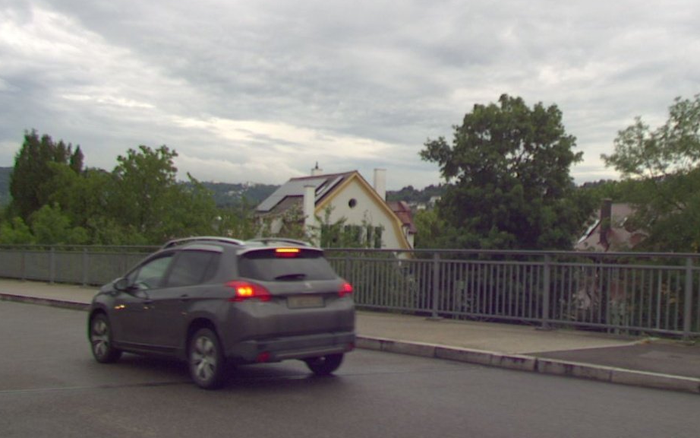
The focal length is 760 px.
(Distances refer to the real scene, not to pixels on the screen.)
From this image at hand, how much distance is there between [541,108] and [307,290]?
27193mm

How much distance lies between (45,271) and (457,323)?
17189mm

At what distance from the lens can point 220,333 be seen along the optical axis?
762cm

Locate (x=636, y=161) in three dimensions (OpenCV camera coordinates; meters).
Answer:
(14.87, -2.89, 38.01)

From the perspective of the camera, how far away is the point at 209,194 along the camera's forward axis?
39.2 meters

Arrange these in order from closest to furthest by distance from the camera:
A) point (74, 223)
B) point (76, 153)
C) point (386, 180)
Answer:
point (74, 223)
point (76, 153)
point (386, 180)

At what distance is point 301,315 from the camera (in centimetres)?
693

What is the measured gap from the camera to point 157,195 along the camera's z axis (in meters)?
37.1

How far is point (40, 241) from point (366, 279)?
26926mm

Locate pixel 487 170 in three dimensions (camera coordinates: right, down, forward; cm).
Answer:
(592, -201, 3207)

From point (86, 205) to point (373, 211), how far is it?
17.3 metres

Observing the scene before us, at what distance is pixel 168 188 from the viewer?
122ft

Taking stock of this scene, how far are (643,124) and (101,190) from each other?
1016 inches

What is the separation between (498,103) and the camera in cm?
3546

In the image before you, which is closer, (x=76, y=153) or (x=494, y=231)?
(x=494, y=231)

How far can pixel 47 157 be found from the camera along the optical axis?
38.4m

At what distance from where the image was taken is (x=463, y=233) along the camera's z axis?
31.9 meters

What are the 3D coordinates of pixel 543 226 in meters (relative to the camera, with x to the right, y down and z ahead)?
(8.21, 0.31, 31.42)

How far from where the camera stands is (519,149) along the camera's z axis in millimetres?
32603

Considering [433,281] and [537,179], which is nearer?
[433,281]

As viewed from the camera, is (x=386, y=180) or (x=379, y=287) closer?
(x=379, y=287)

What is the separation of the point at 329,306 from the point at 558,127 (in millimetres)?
29439

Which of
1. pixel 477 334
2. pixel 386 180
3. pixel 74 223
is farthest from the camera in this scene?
pixel 386 180
